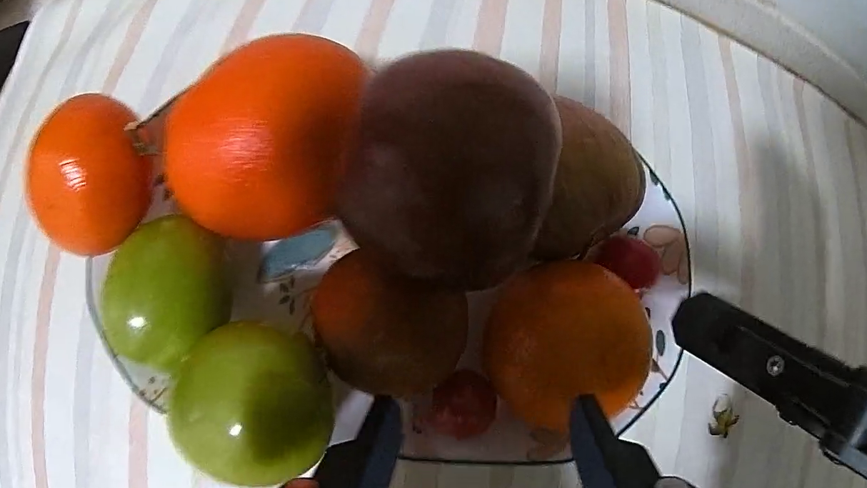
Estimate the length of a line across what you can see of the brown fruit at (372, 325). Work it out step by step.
Physical size: about 5.3 cm
Edges: (311, 298), (457, 362)
Apparent size = sqrt((457 - 311)^2 + (362 - 298)^2) = 159 px
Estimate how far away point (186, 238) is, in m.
0.129
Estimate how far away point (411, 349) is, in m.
0.133
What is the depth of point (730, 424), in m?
0.219
